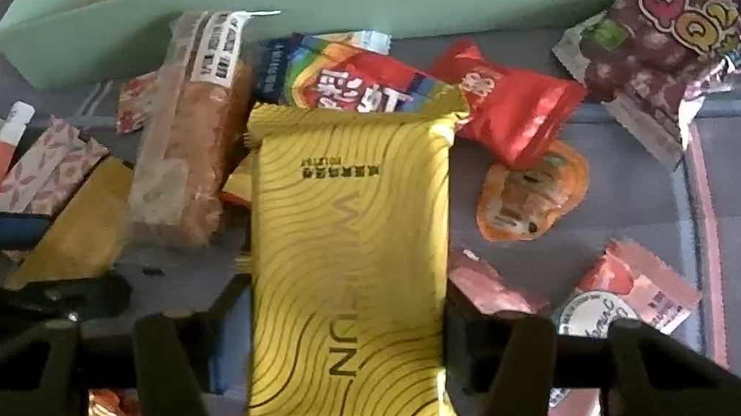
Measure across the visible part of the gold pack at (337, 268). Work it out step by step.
Real span ≈ 5.0 cm
Endpoints: (249, 266), (446, 271)
Apparent span = √((446 - 249)² + (271 - 266)²) = 197 px
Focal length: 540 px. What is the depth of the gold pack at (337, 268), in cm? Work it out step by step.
Distance from the camera = focal length × real span / apparent span = 540 × 5.0 / 197 = 13.7 cm
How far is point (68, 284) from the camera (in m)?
0.19
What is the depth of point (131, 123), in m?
0.28
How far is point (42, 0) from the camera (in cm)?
33.4
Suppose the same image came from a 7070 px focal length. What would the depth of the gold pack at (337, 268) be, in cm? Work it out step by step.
Distance from the camera = focal length × real span / apparent span = 7070 × 5.0 / 197 = 179.4 cm
